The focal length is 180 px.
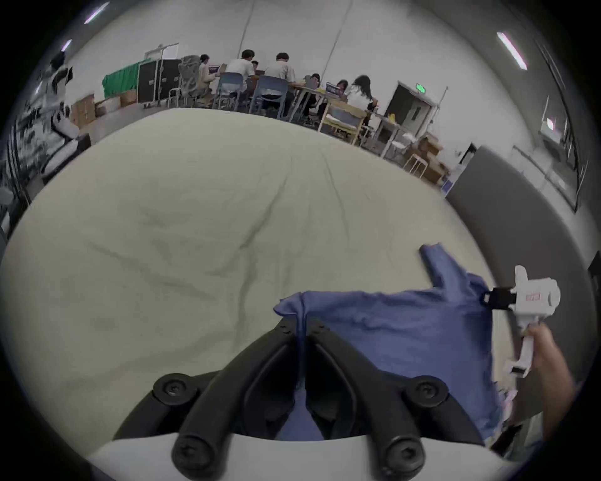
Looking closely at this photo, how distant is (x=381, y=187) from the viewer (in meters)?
0.564

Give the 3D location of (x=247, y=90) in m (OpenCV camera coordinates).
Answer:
(-0.903, -2.576, 2.222)

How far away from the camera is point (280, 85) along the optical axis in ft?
6.081

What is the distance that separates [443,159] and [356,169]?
7.223 metres

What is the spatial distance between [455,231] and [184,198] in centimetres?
96.0

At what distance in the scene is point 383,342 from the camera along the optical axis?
0.171 meters

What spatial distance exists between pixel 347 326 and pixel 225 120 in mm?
892

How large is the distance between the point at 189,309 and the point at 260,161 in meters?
0.388

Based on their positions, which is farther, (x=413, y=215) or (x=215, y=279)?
(x=413, y=215)

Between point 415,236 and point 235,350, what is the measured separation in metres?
0.489

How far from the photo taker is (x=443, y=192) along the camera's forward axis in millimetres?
3479

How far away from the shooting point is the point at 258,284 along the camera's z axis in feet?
0.715

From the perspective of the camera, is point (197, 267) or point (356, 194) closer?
point (197, 267)

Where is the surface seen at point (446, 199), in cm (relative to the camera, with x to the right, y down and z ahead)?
(99.7, -28.9, 93.1)

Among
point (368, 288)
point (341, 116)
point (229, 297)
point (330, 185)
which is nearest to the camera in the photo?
point (229, 297)

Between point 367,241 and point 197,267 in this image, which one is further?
point 367,241

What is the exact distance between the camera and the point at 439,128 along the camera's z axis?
4.021 metres

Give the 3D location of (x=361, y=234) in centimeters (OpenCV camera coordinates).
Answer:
(12.3, -1.4, 35.0)

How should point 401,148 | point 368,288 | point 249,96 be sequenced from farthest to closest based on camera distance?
point 401,148 > point 249,96 > point 368,288

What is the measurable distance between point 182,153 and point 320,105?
4.280 metres

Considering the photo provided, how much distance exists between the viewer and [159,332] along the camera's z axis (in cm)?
13.7

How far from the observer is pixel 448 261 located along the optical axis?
362mm

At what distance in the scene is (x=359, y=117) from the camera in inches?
77.36
